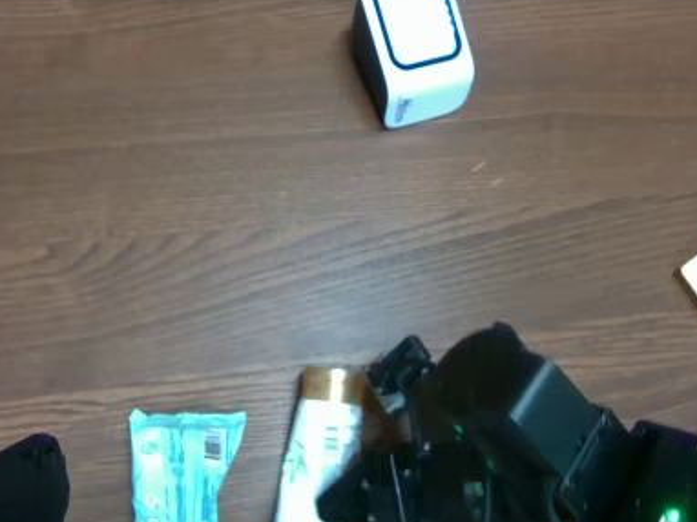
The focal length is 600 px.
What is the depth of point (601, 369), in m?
0.541
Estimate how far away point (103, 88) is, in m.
0.542
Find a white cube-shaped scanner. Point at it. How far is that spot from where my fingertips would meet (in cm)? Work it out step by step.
Where the fingertips would meet: pixel (362, 469), depth ~ 9.5 cm
White cube-shaped scanner: pixel (411, 48), depth ~ 52.9 cm
Forward = object depth - fingertip depth = 52.9 - 9.5 = 43.4 cm
Right of the fingertips ~ 4.0 cm
Down from the fingertips ~ -22.2 cm
Distance = sqrt(forward**2 + right**2 + down**2) = sqrt(43.4**2 + 4.0**2 + (-22.2)**2) = 48.9 cm
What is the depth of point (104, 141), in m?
0.527
